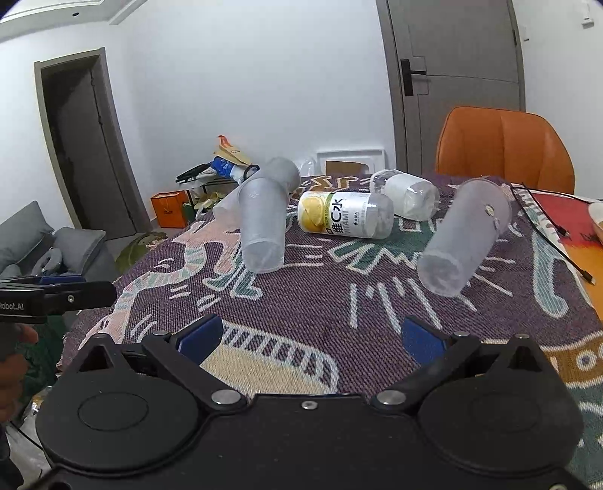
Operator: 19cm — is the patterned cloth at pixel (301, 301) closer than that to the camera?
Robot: no
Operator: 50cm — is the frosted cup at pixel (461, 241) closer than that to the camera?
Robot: yes
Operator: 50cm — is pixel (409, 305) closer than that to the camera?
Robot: yes
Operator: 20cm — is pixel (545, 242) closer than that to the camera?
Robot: no
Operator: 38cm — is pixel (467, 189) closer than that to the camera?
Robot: yes
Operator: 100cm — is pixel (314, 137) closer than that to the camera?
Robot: no
